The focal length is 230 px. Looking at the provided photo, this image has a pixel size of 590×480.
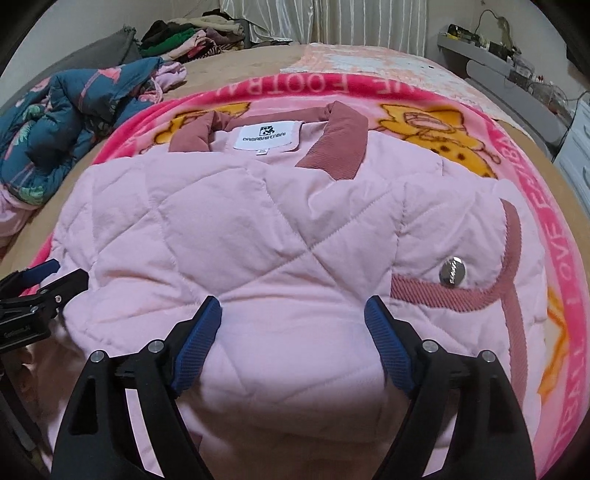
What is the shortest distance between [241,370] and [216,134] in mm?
275

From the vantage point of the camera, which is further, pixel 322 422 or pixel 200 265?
pixel 200 265

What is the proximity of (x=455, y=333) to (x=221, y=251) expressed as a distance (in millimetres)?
129

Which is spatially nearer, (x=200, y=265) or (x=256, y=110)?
(x=200, y=265)

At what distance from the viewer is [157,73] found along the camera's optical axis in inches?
21.60

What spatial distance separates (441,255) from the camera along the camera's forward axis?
3.97 inches

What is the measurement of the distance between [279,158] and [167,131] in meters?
0.298

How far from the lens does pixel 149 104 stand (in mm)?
497

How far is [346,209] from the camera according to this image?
11.6 cm

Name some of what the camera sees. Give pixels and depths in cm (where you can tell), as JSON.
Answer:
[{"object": "silver snap", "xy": [452, 271], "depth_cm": 9.7}, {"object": "cluttered grey shelf", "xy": [490, 62]}]

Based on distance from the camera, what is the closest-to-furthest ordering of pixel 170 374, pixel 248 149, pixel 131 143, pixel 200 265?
pixel 170 374 → pixel 200 265 → pixel 248 149 → pixel 131 143

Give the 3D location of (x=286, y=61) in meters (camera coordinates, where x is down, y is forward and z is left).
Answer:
(-0.679, 0.651, 0.026)

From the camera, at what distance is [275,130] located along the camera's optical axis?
0.799 feet

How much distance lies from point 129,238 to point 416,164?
24.9 centimetres

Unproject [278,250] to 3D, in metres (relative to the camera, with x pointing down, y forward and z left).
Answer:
(0.004, 0.116, 0.008)

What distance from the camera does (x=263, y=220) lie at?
0.120 m

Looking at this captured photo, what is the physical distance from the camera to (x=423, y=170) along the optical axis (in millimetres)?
180

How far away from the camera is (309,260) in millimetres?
114
